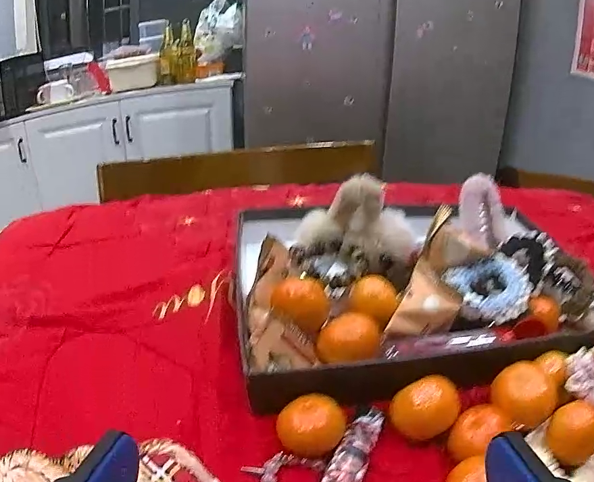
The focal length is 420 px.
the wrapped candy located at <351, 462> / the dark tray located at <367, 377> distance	0.052 m
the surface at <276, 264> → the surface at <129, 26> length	1.940 m
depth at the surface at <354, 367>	0.222 m
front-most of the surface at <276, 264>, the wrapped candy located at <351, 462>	The wrapped candy located at <351, 462>
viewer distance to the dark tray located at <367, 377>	0.227 m
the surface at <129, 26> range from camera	1.708 m
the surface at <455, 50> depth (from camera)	1.179 m
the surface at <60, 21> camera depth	1.622 m
